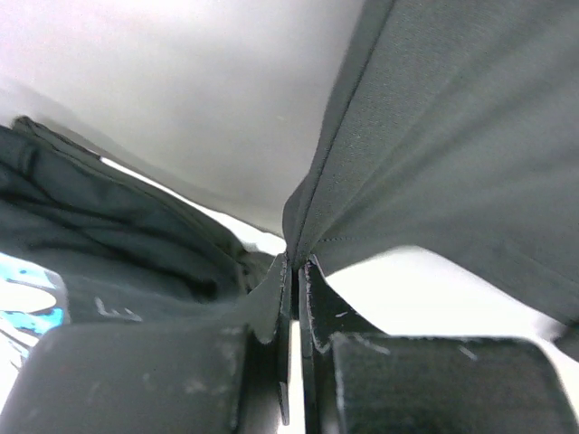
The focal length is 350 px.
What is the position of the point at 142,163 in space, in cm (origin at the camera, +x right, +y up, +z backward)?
(-10.0, 3.6, -23.1)

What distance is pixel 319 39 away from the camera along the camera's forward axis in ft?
0.53

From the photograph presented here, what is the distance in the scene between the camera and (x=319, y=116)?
7.18 inches

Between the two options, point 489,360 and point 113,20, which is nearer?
point 489,360

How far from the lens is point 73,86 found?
211 millimetres

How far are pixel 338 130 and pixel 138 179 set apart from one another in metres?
0.13

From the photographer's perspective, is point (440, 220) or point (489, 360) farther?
point (440, 220)

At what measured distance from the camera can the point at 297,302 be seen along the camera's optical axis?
0.10m

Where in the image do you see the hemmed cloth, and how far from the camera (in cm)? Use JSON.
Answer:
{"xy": [434, 136], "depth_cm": 16.9}

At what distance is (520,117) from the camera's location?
6.26 inches

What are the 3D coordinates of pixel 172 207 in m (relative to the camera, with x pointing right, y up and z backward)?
(-0.073, 0.006, -0.210)

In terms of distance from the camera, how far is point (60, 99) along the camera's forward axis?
0.719ft

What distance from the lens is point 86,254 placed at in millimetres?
168

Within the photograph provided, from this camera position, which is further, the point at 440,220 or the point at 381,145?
the point at 440,220

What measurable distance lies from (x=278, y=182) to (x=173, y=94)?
77mm

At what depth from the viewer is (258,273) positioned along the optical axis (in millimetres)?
219

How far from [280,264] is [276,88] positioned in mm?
97

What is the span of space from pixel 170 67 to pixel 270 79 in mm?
57
